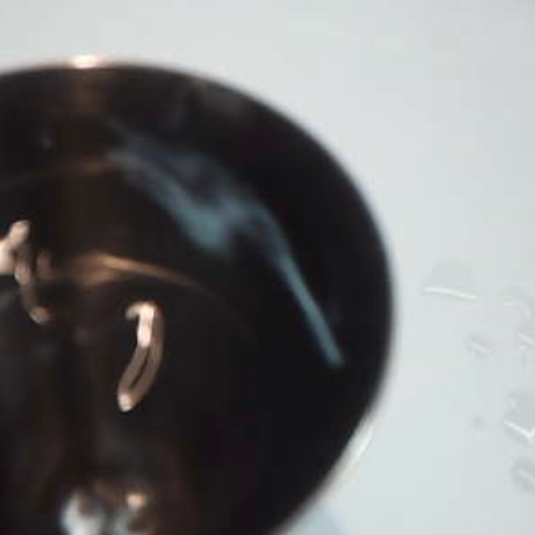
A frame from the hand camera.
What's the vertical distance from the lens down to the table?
Approx. 199 mm

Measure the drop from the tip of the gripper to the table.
Approx. 102 mm

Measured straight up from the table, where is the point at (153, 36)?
Approx. 0 mm

